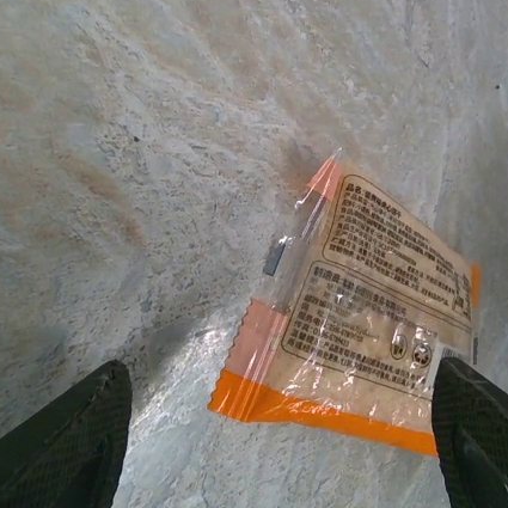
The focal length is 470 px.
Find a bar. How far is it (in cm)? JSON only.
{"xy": [368, 316], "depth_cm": 14.1}
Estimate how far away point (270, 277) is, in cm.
13.4
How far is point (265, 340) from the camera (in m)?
0.126
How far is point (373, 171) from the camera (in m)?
0.164
